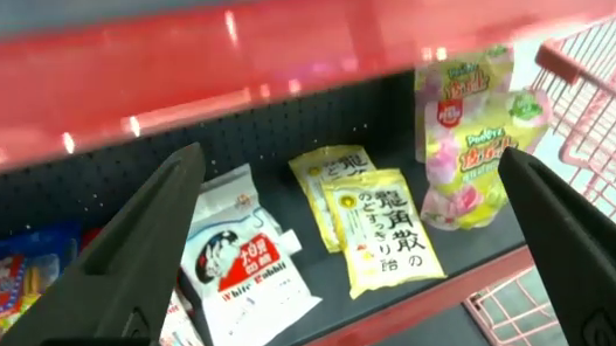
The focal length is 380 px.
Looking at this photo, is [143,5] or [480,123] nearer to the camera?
[143,5]

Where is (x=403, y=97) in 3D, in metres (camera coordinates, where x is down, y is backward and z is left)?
(-0.131, -0.664, -0.168)

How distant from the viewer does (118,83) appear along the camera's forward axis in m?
0.147

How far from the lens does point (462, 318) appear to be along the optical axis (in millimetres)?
884

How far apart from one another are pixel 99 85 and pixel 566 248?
160mm

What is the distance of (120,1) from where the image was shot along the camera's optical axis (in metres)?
0.147

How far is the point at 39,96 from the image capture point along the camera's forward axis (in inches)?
5.56

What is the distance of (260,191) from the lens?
2.070 ft

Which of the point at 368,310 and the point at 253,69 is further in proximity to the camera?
the point at 368,310

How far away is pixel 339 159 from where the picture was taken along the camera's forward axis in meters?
0.652

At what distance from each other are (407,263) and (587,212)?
0.445 meters

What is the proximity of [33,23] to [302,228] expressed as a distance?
469mm

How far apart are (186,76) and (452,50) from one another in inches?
4.91

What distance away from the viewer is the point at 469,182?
0.519m

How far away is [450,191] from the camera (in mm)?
520

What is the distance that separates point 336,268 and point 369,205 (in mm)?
109

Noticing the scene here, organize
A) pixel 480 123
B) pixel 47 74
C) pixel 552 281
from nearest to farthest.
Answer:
pixel 552 281, pixel 47 74, pixel 480 123

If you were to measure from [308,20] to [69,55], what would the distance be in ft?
0.295

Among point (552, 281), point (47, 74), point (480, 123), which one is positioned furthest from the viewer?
point (480, 123)

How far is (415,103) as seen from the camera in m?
0.618

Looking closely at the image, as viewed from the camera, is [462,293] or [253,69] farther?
[462,293]

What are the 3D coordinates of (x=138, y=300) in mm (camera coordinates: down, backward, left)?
(28, -86, 37)

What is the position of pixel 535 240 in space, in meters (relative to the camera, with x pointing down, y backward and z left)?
(0.020, -0.109, -0.067)
